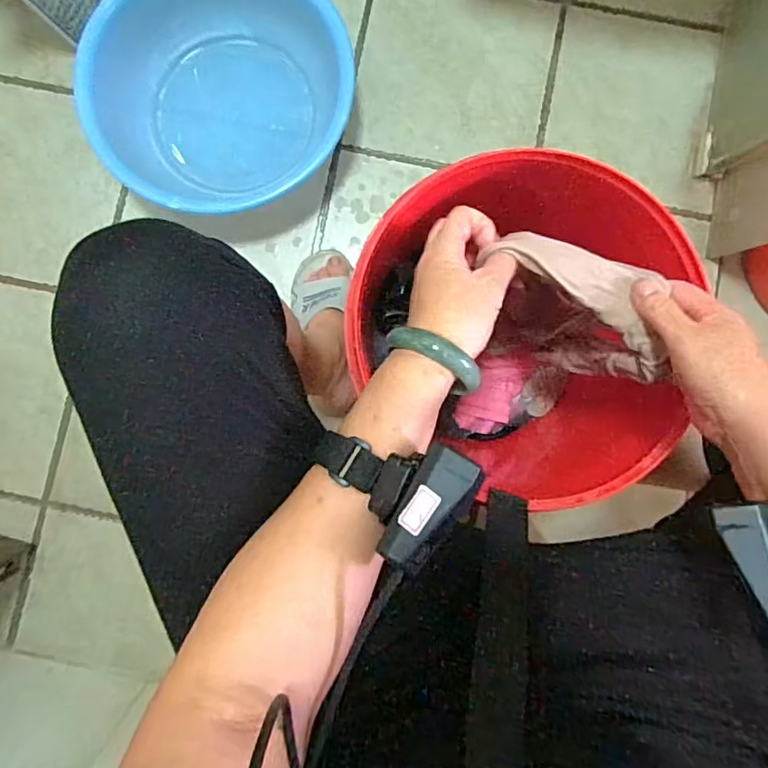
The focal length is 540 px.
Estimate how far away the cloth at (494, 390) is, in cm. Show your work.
Endpoints: (484, 354), (484, 435)
True span ≈ 10.2 cm
Span in pixels = 435 − 354 = 81 px
Depth = focal length × true span ÷ span in pixels = 540 × 10.2 ÷ 81 = 68.0 cm
